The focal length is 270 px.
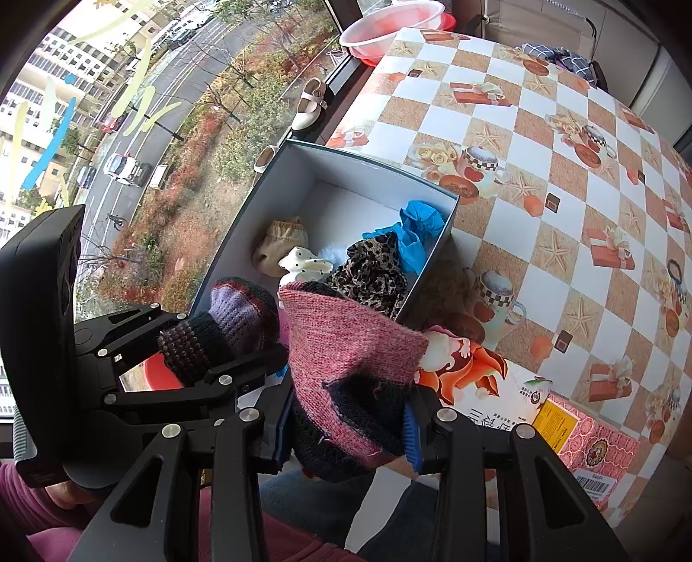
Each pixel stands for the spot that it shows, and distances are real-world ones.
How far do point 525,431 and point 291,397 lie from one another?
3.12 inches

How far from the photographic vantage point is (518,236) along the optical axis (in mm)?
270

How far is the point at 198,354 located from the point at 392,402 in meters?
0.097

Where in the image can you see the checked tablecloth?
(562, 143)

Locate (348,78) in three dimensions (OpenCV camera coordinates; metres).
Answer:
(0.000, -0.869, 0.809)

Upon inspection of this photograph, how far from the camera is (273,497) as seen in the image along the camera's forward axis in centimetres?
24.7

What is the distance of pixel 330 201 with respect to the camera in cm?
34.3

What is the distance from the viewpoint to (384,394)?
0.083 meters

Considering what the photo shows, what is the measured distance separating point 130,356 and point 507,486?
186 millimetres

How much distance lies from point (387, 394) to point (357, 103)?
0.444 metres

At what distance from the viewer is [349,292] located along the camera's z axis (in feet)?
0.843

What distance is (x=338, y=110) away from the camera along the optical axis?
870 mm

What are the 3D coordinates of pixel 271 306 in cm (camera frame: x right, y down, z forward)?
(-4.3, 0.6, 14.5)

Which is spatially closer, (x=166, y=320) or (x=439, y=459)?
(x=439, y=459)

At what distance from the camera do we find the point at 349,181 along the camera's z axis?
1.008 ft

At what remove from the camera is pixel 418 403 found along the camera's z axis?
83 millimetres

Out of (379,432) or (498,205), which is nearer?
(379,432)
